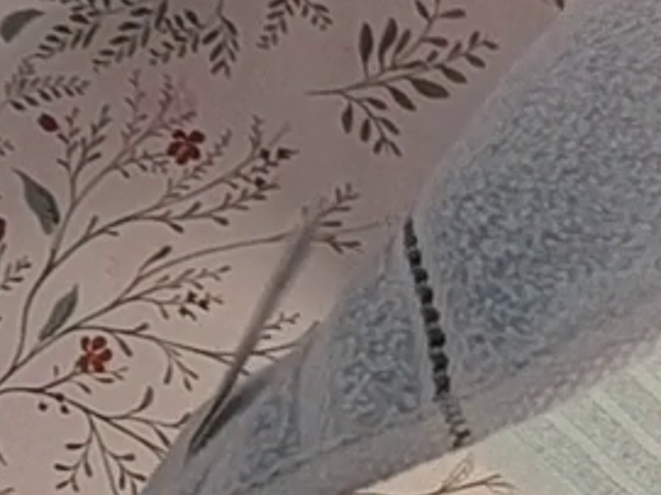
> Next, the distance between the spot at pixel 296,215 and the spot at pixel 64,286. (in inches)
4.0
> What's the range from the camera to the spot at pixel 296,215? (in inches)
11.7
> does the camera sit more than 5.8 inches from the spot at pixel 301,262
yes
> Tell me how far it is between the spot at pixel 347,76 and the spot at pixel 3,303. (in inches)
6.7
